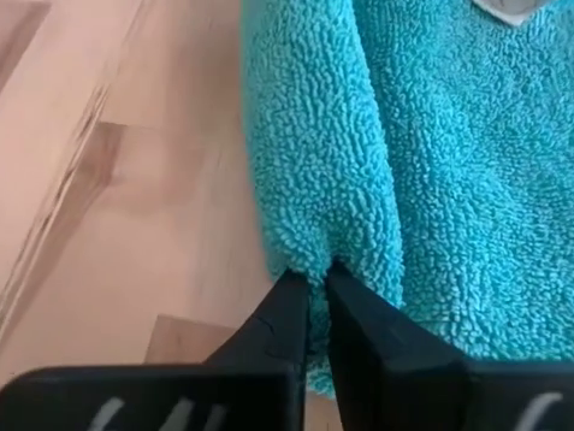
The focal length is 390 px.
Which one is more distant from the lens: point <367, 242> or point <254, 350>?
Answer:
point <367, 242>
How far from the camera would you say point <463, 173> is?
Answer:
about 130 mm
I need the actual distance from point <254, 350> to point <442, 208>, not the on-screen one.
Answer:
about 84 mm
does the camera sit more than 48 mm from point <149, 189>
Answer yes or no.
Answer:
yes
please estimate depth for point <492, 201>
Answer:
about 129 mm
